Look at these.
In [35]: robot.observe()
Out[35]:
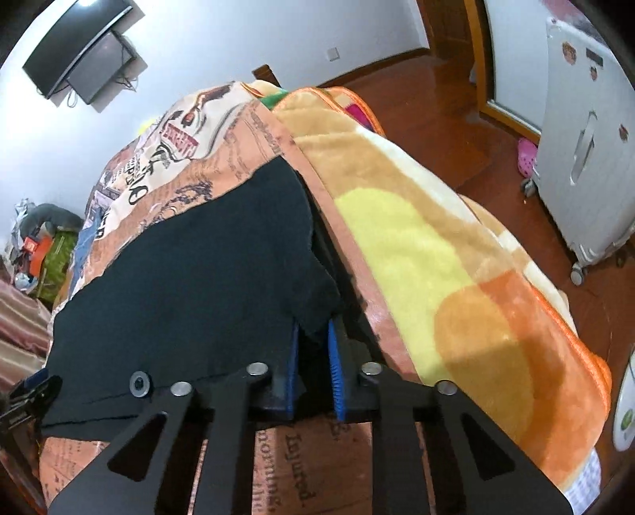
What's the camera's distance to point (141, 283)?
17.0 cm.
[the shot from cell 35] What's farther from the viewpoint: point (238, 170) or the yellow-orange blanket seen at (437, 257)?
Point (238, 170).
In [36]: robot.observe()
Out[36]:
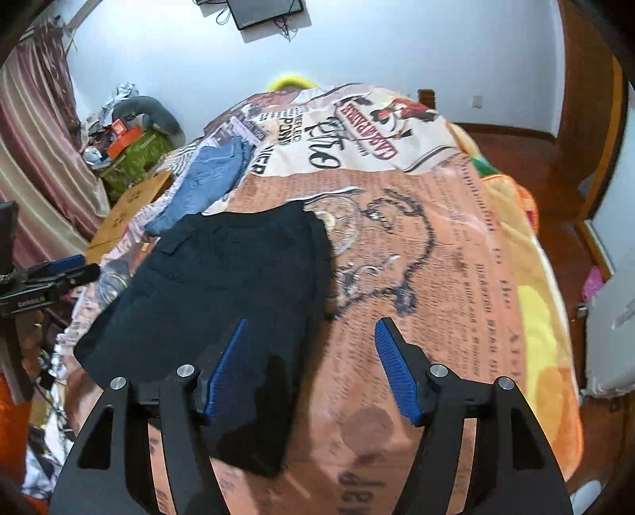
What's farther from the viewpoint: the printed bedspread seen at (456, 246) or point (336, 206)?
Point (336, 206).
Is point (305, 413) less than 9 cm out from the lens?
No.
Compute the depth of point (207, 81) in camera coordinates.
121.0 cm.
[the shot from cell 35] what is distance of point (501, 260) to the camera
12.1 cm.
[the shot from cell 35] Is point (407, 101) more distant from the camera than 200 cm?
No.
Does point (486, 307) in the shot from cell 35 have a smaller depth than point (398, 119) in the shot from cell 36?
Yes.
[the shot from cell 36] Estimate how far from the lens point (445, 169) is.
33.6 cm.
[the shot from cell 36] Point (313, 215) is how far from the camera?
28.4 cm.
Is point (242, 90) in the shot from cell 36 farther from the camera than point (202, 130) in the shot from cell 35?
Yes.
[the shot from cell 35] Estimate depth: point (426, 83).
111.1 cm.
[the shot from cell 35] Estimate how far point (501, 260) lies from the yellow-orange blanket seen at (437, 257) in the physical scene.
4.7 cm.
